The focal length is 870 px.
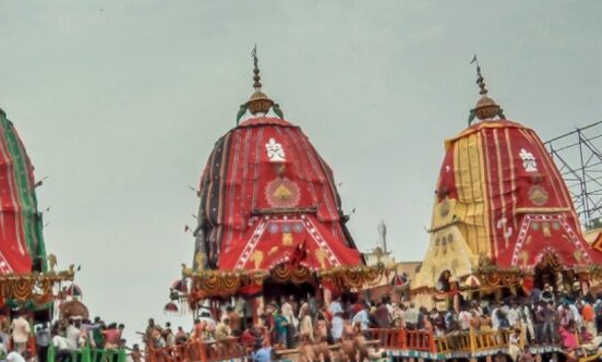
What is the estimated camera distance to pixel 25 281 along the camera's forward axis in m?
25.4

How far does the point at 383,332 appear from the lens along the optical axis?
23.2 metres

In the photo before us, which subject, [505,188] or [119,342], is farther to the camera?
[505,188]

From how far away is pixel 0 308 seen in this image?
85.0ft

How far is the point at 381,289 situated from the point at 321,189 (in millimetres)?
13635

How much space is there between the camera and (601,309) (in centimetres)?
2788

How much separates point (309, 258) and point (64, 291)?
8.44 metres

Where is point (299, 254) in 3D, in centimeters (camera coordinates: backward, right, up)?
(-3020, -7, -256)

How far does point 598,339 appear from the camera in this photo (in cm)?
2533

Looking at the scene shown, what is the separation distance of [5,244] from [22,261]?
0.76m

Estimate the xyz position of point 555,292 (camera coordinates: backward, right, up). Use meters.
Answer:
(-34.84, 10.04, -4.43)

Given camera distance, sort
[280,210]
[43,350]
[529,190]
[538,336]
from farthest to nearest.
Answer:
[529,190] > [280,210] > [538,336] > [43,350]

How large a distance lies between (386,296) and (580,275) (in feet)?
39.4

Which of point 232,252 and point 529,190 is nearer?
point 232,252

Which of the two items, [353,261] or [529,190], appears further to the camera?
[529,190]

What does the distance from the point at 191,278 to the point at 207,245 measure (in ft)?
12.9

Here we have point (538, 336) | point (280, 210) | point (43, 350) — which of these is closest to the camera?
point (43, 350)

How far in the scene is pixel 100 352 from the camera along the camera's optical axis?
73.7ft

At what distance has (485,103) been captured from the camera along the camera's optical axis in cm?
4008

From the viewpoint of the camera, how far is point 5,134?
1169 inches

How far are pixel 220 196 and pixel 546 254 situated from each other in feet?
43.0

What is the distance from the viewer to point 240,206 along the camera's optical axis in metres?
31.6

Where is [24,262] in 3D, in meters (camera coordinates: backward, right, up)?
(-26.75, -8.66, -2.54)
